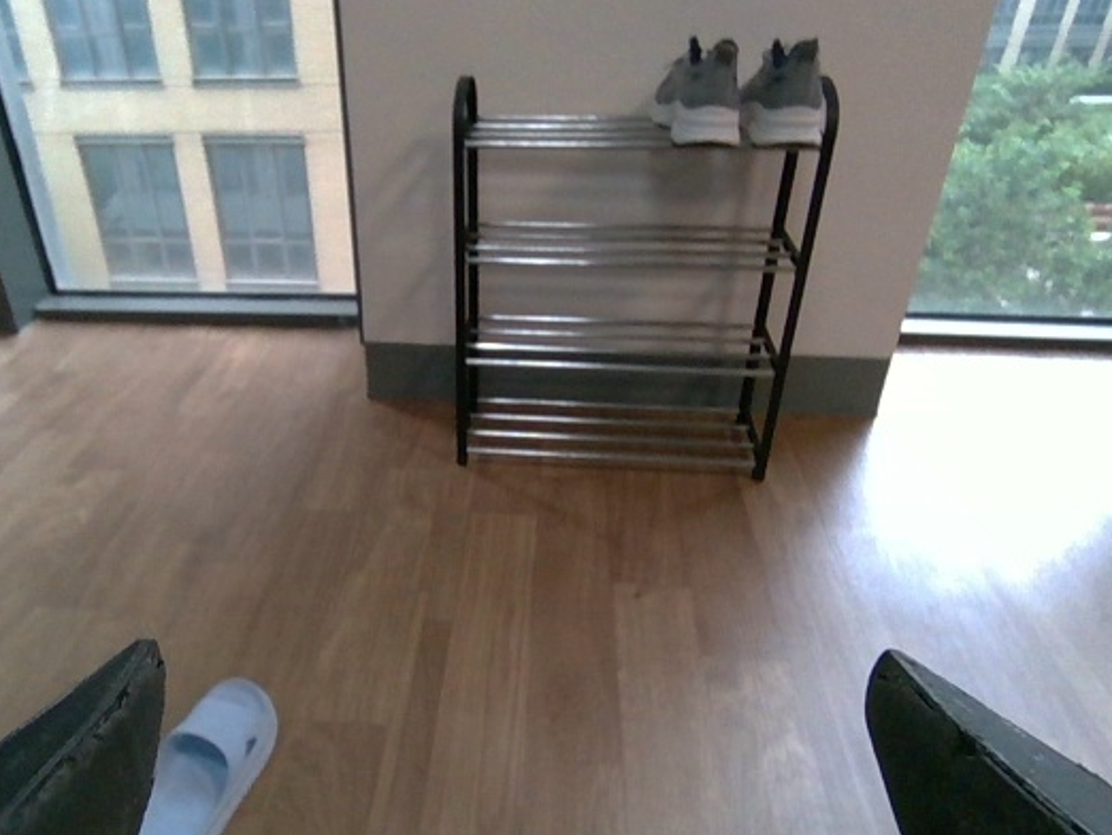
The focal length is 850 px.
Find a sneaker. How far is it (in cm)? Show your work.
Location: (695, 103)
Endpoints: (657, 90), (736, 90)
Apparent span = 736 - 657 = 79 px
Real span ≈ 10.7 cm
Distance = focal length * real span / apparent span = 850 * 10.7 / 79 = 115.1 cm
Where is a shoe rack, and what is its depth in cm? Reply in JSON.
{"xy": [512, 354], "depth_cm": 141.3}
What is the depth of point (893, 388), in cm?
149.4
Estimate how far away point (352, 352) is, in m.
1.66
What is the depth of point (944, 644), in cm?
96.8
